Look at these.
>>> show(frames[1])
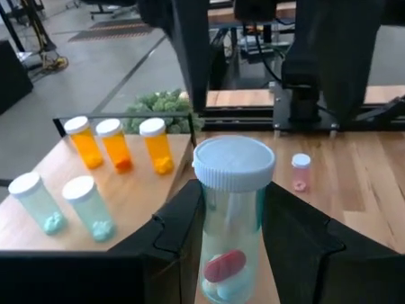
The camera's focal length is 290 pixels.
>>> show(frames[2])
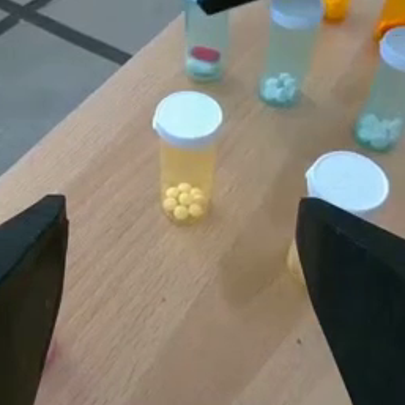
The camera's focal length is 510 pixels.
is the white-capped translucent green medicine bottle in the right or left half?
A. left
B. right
B
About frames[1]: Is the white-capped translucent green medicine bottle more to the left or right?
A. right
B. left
B
